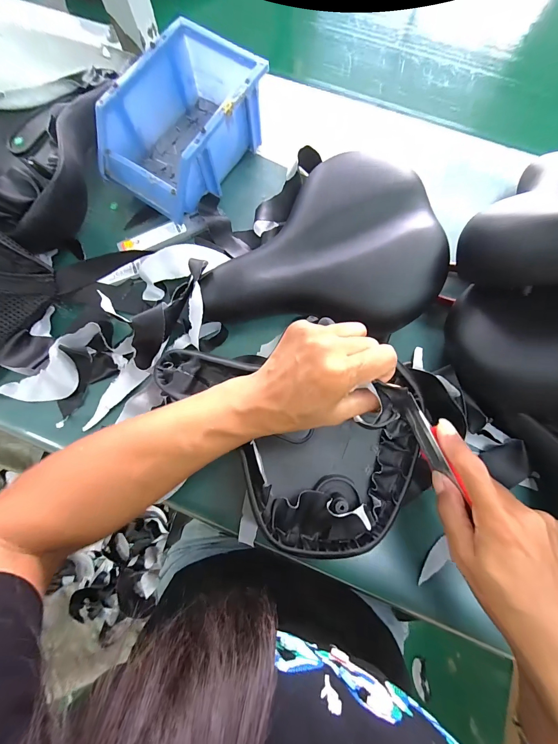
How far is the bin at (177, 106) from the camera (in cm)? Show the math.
Endpoints: (241, 47), (126, 189)
True span ~ 20.3 cm
Span in the image = sqrt((241 - 126)**2 + (189 - 47)**2) = 183 px
Focal length ~ 310 px
Depth = focal length * true span / span in the image = 310 * 20.3 / 183 = 34.4 cm
